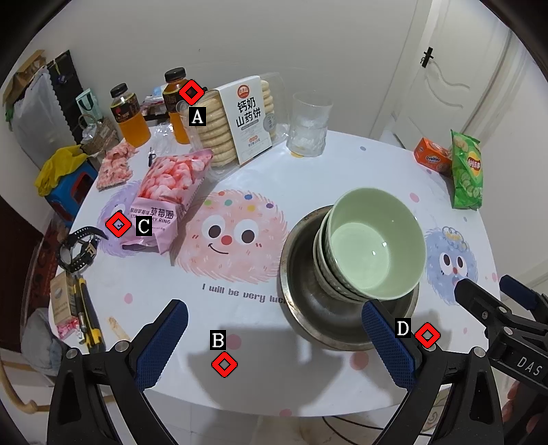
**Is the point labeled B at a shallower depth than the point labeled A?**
Yes.

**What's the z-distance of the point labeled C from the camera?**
12.0 in.

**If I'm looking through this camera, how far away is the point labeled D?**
9.7 in.

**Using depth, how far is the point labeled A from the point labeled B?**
17.8 in.

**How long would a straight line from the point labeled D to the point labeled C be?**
22.1 in.

